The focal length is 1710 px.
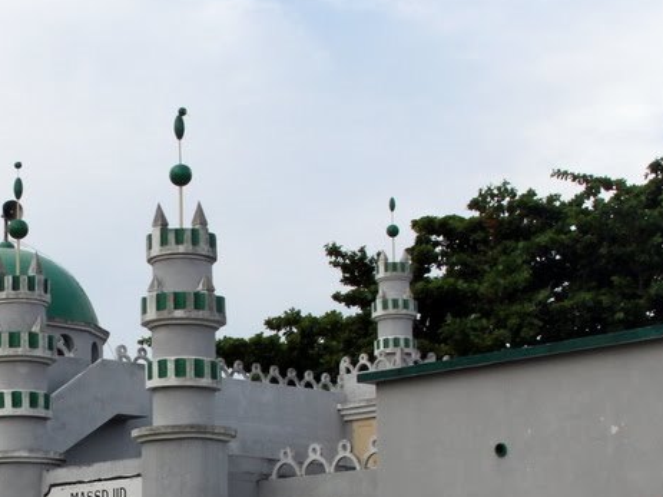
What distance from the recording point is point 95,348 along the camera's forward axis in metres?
30.9

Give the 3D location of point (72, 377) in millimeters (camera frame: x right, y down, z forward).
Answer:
(-4116, 2046, 26995)

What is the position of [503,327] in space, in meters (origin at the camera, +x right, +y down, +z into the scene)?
(3.80, 1.76, 38.62)

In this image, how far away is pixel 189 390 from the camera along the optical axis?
2042cm

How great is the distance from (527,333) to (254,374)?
12.2 m

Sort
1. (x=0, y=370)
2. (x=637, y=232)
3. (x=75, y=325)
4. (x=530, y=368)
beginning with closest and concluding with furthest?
(x=530, y=368), (x=0, y=370), (x=75, y=325), (x=637, y=232)

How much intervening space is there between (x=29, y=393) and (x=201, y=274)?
3.21m

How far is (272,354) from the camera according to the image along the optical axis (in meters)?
44.3

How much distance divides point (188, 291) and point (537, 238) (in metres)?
20.1

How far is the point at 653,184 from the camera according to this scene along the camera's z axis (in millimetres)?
40710

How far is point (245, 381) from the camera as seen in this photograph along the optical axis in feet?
89.4

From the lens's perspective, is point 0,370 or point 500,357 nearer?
point 500,357

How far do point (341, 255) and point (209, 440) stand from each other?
25.1m

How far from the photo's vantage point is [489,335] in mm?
38326

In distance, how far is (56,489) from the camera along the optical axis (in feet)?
73.3

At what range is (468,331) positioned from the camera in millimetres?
38541

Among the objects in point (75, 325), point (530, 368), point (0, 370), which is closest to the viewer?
point (530, 368)

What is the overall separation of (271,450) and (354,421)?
171cm

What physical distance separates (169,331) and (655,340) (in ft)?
20.1

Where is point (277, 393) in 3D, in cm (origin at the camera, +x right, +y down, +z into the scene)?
(-89, 236, 2796)

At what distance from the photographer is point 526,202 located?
41.6 meters

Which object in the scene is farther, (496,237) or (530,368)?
(496,237)

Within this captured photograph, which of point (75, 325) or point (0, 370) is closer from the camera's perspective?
point (0, 370)
